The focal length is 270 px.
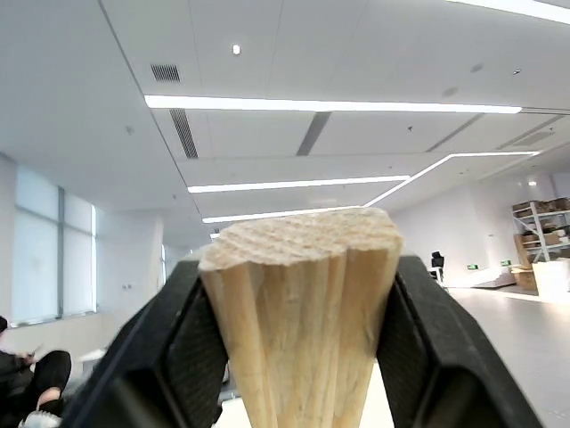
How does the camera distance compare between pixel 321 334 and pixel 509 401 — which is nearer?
pixel 509 401

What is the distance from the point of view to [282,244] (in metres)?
0.068

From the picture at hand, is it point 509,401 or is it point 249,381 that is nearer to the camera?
point 509,401

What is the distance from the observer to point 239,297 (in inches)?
2.50

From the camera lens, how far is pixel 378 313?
0.069m

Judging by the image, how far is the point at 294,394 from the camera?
8.2 cm

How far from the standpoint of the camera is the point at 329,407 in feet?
0.287

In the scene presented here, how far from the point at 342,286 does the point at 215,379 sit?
0.136ft

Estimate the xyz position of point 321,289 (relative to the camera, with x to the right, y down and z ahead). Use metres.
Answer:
(0.006, 0.015, 0.064)

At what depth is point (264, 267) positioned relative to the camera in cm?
6.1

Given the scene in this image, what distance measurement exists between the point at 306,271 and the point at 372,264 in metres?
0.015

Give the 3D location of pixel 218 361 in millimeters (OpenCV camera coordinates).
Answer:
(-21, 35, 71)

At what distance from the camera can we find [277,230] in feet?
0.250

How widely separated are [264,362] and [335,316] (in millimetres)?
25

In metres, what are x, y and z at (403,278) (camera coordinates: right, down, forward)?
(0.025, 0.012, 0.065)

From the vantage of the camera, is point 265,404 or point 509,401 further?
point 265,404

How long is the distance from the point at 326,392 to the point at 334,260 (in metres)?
0.049

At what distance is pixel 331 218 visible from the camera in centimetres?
7.9

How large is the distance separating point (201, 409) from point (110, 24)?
228.0 centimetres

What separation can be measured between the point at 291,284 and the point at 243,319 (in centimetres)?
1.6

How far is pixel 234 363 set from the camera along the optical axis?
0.076 metres
